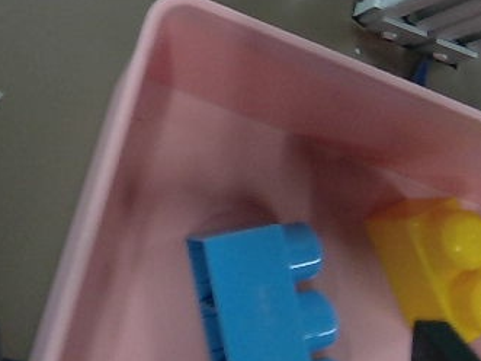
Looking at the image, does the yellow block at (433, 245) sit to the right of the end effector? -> Yes.
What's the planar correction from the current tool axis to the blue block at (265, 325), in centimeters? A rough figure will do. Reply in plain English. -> In the tool frame, pointing the fingers straight at the blue block at (265, 325) calls for a shift of 3 cm to the right and 6 cm down.
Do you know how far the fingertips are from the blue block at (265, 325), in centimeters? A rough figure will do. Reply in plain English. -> Something like 15 cm.
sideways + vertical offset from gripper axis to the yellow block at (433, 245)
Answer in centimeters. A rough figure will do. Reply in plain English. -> It's 11 cm to the right and 3 cm down in the gripper's frame.
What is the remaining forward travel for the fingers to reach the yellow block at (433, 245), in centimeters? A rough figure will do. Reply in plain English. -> 15 cm in the pointing direction.
